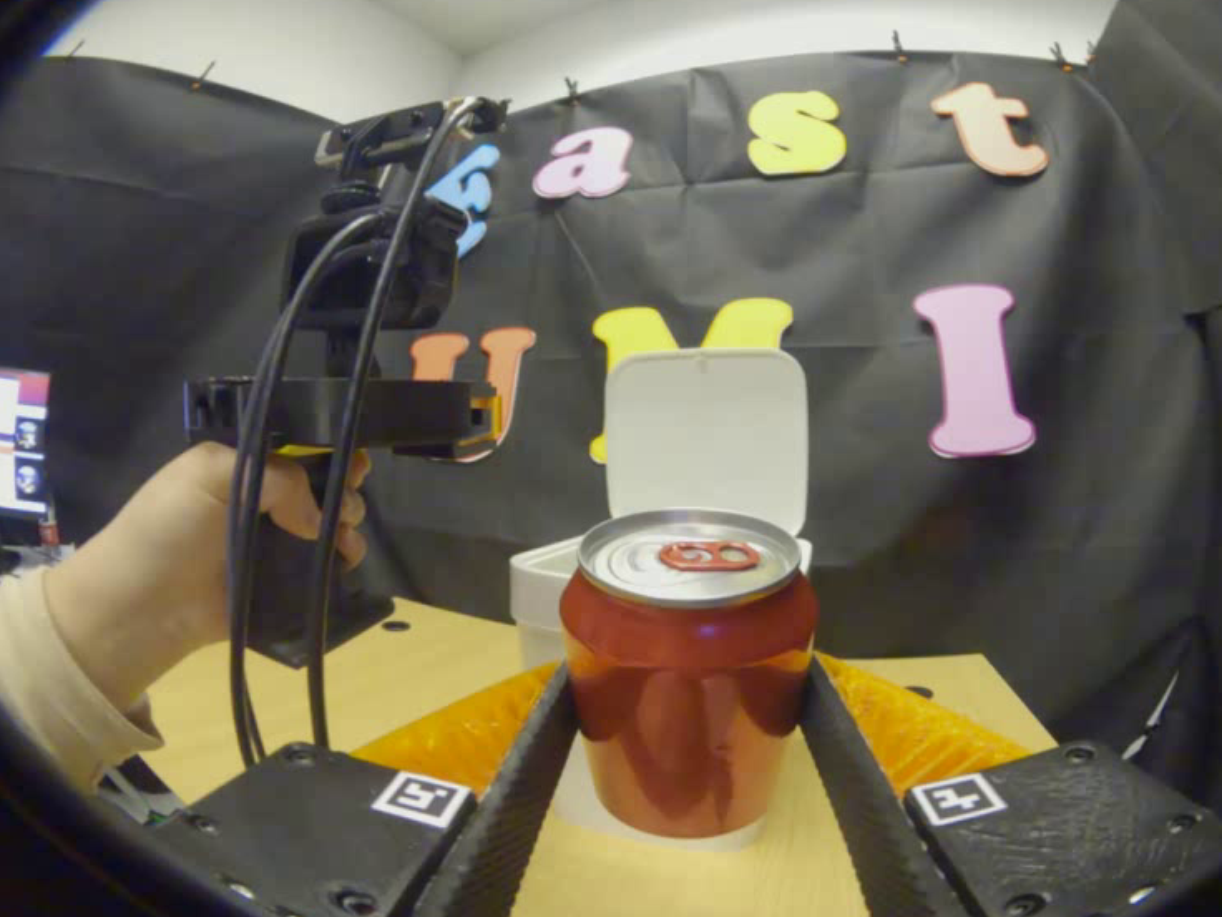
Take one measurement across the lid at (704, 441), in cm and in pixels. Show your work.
Actual size ≈ 19.2 cm
Edge pixels: (608, 441), (807, 441)
Size in pixels = 807 − 608 = 199 px
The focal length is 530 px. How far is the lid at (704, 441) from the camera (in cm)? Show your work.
Depth = focal length × actual size ÷ size in pixels = 530 × 19.2 ÷ 199 = 51.1 cm
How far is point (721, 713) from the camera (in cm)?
9.9
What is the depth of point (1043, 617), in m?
0.649
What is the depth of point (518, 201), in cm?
102.5
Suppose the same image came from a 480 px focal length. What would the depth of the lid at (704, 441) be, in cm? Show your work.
Depth = focal length × actual size ÷ size in pixels = 480 × 19.2 ÷ 199 = 46.3 cm
